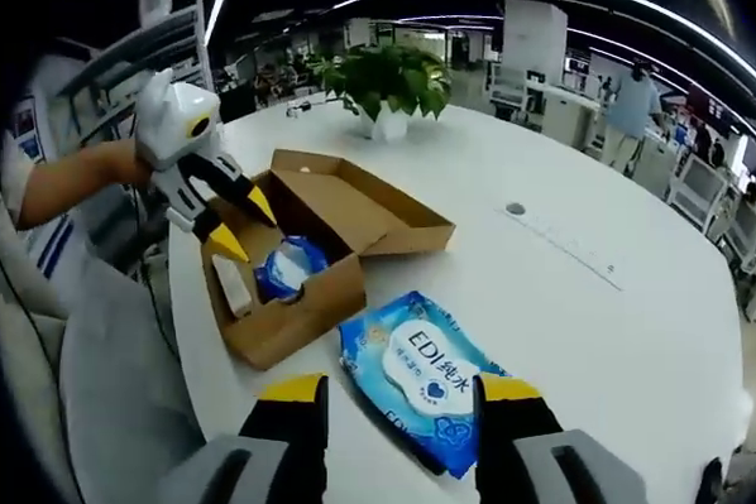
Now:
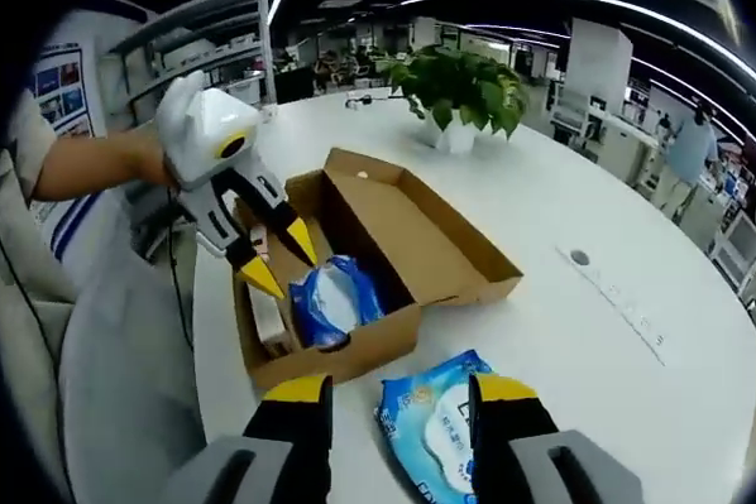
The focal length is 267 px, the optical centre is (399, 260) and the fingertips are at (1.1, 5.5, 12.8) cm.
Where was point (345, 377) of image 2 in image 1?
[310, 334]
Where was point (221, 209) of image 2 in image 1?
[188, 187]
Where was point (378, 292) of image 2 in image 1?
[327, 257]
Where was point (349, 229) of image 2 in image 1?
[297, 215]
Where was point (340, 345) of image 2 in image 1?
[297, 298]
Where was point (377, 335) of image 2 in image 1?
[326, 285]
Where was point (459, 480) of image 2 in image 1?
[423, 404]
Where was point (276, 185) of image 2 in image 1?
[234, 163]
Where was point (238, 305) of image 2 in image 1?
[209, 279]
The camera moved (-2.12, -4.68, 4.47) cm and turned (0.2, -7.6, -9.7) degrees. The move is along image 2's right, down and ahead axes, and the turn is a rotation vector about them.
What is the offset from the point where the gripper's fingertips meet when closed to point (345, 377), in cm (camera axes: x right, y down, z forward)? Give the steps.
Match in image 1: (310, 334)
Lens distortion: too large to triangulate
Estimated depth ≈ 24.3 cm
Right of the camera ≈ -5.3 cm
Down from the camera ≈ 11.6 cm
Offset = (right, down, depth) - fingertips = (-5.3, 11.6, 24.3) - (1.1, 5.5, 12.8) = (-6.4, 6.1, 11.5) cm
If I closed now, would that point be between the fingertips? no
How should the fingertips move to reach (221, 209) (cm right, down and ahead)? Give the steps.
Match in image 1: (188, 187)
Lens distortion: too large to triangulate
Estimated depth ≈ 18.5 cm
Right of the camera ≈ -14.9 cm
Down from the camera ≈ -4.3 cm
Offset = (right, down, depth) - fingertips = (-14.9, -4.3, 18.5) - (1.1, 5.5, 12.8) = (-16.0, -9.8, 5.7) cm
If I closed now, would that point be between the fingertips? no
